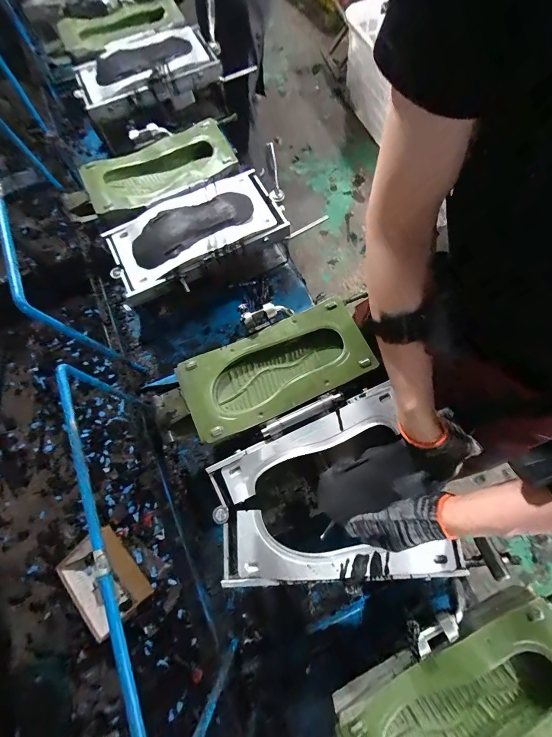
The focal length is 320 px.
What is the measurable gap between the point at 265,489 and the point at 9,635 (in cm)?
142.6

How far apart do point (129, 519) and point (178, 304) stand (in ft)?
3.538

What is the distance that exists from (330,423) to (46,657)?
163.2 centimetres

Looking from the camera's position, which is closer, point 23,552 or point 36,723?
point 36,723

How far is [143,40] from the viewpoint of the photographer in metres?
1.006

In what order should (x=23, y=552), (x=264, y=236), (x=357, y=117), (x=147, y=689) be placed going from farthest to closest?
(x=357, y=117)
(x=23, y=552)
(x=147, y=689)
(x=264, y=236)

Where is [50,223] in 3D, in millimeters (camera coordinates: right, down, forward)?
(-1470, -946, 2069)

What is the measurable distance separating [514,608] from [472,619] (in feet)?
0.214

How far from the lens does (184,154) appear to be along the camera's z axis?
83.5cm

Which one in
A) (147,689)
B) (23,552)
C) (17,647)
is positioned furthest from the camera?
(23,552)

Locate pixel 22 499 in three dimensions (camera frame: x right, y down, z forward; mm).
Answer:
(-1238, 641, 1552)

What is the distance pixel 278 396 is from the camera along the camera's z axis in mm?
607

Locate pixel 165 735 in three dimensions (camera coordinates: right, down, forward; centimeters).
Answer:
(-38.3, 126.6, 109.6)

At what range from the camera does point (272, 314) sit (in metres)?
0.652

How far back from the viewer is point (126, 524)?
4.542ft

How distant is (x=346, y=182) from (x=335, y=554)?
2050 millimetres

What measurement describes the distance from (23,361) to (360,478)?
204.7 cm

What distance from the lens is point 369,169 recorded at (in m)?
1.965

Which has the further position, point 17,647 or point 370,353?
point 17,647

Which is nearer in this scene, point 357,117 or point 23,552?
point 23,552

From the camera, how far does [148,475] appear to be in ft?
4.913

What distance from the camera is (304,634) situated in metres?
0.625

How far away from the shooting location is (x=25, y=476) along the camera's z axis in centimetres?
162.5
